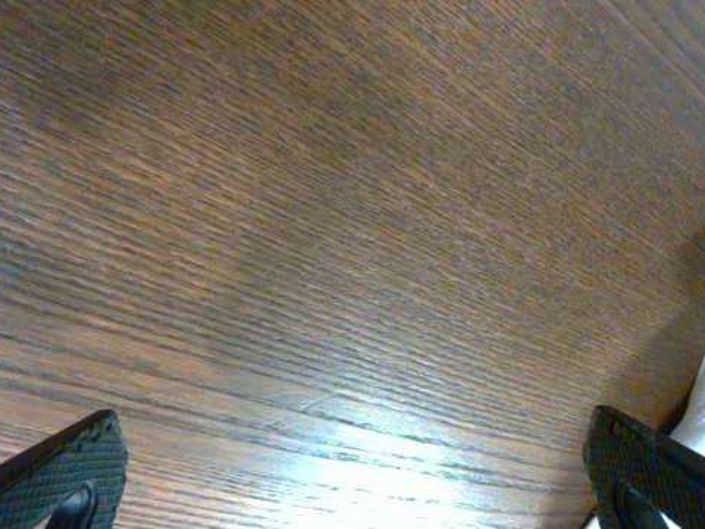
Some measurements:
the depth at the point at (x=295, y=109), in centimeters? Roughly 12.3 cm
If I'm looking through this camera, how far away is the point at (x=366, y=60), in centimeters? Roughly 12.6 cm
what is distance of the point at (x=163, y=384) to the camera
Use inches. Roughly 4.9 in
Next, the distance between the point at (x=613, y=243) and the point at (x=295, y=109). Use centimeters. Roughly 12.0 cm
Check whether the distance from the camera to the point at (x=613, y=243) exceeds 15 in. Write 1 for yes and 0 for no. 0
